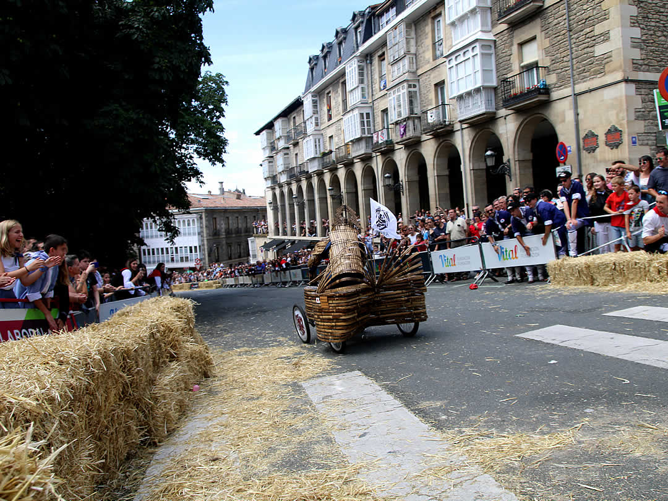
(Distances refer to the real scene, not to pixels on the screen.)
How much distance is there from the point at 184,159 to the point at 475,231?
1859 cm

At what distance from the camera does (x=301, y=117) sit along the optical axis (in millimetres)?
58531

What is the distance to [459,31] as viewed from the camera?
26.3m

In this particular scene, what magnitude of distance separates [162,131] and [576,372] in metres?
15.4

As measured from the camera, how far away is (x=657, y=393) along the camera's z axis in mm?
4191

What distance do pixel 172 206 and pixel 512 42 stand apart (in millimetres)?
19282

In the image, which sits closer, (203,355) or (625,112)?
(203,355)

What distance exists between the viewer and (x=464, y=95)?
2616 cm

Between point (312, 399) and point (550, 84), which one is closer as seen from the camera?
point (312, 399)

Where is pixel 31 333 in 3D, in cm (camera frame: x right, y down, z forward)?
(-376, 103, 632)

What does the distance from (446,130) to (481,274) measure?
1598 centimetres

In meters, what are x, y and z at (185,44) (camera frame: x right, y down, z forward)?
(-4.56, -6.31, 15.62)

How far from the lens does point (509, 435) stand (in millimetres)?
3752

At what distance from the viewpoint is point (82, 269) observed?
890 centimetres

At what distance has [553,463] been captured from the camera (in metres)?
3.29

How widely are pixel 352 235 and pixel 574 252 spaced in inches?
276

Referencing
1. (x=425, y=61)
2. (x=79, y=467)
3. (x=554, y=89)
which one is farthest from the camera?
(x=425, y=61)

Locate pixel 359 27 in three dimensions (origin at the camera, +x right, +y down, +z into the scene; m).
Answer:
(1.98, -17.64, 40.28)

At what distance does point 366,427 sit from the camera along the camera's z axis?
14.2 ft

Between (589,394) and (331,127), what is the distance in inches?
1791

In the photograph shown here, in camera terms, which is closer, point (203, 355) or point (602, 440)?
point (602, 440)

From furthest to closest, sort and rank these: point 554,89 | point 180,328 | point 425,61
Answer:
point 425,61 → point 554,89 → point 180,328

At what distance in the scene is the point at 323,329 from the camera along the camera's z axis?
7258mm
